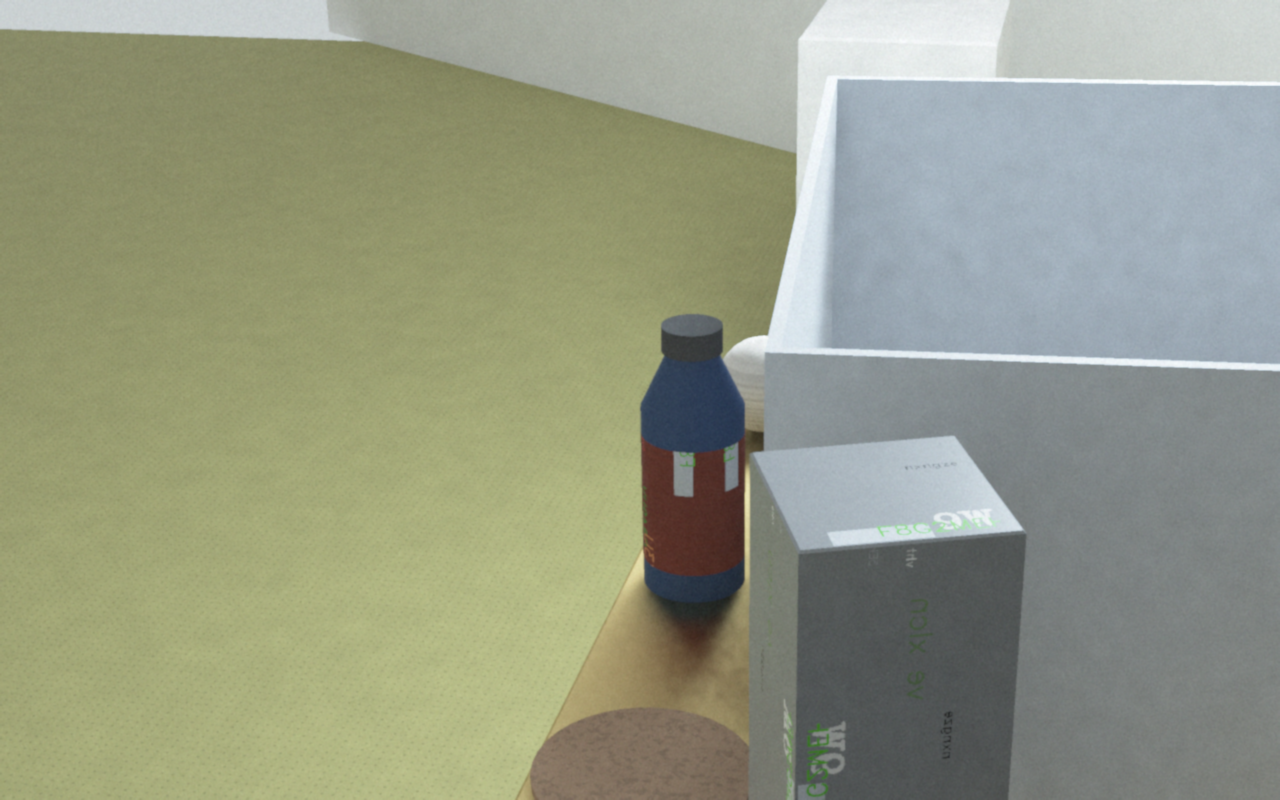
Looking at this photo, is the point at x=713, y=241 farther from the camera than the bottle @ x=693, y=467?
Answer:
yes
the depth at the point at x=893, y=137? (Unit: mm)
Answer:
1015 mm
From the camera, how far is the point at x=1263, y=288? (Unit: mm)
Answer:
1018 mm
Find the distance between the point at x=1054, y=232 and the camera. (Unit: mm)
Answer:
1023 mm
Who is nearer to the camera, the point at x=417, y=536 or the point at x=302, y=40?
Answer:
the point at x=417, y=536
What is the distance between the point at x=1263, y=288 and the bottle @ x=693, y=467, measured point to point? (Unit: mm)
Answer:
345 mm
